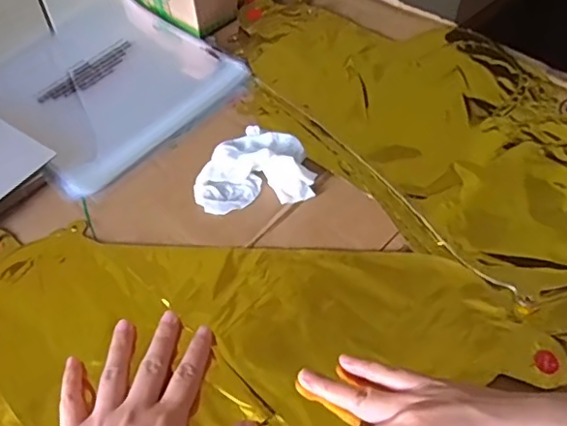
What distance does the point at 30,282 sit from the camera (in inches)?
16.55

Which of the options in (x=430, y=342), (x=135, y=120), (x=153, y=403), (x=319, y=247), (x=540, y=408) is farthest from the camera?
(x=135, y=120)

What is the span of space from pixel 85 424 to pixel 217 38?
417 millimetres

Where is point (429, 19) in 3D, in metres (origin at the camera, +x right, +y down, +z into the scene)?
(0.148, -0.198, 0.602)

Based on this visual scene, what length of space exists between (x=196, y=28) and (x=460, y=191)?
0.311 meters

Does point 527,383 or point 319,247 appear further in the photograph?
point 319,247

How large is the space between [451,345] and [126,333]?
222mm

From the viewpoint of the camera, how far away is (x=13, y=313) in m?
0.404

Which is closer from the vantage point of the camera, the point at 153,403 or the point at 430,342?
the point at 153,403

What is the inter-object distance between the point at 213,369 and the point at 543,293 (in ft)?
0.774

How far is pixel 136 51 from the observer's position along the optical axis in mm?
693

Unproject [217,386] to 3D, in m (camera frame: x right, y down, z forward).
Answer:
(-0.045, 0.116, 0.375)

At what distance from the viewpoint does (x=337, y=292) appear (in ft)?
1.369

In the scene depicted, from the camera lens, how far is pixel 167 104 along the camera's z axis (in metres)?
0.726

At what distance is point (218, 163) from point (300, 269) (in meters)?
0.113

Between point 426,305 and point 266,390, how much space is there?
12.8 cm

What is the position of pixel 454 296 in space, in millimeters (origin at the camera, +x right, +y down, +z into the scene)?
(119, 59, 415)

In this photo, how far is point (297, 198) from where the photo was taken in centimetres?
46.5

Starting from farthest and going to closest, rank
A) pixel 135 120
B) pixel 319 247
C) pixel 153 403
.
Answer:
pixel 135 120 → pixel 319 247 → pixel 153 403

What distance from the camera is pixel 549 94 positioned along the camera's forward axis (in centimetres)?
54.1

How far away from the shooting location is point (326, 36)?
57.9 centimetres

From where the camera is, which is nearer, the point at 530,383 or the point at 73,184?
the point at 530,383

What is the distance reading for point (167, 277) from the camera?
0.424 m
